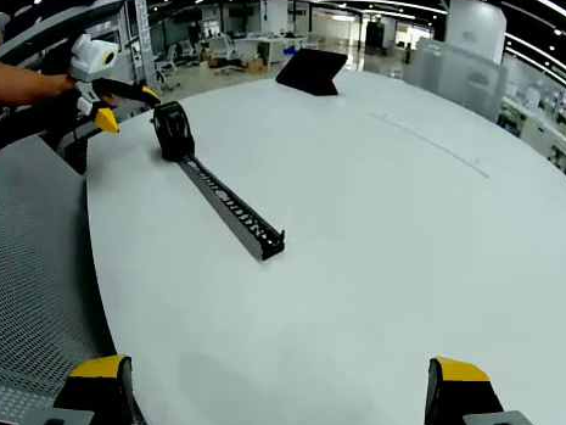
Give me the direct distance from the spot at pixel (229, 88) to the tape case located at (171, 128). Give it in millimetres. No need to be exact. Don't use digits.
four hundred eleven millimetres
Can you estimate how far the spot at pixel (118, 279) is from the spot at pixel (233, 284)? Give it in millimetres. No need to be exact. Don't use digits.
one hundred twenty-one millimetres
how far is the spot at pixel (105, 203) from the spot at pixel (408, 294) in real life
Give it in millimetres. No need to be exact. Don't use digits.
three hundred eighty-eight millimetres
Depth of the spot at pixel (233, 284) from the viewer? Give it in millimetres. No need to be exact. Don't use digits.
two hundred fifteen millimetres
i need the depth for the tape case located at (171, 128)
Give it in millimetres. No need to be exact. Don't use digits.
three hundred fifty millimetres
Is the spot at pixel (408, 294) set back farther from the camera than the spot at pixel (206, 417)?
yes
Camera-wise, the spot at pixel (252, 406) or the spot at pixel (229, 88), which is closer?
the spot at pixel (252, 406)
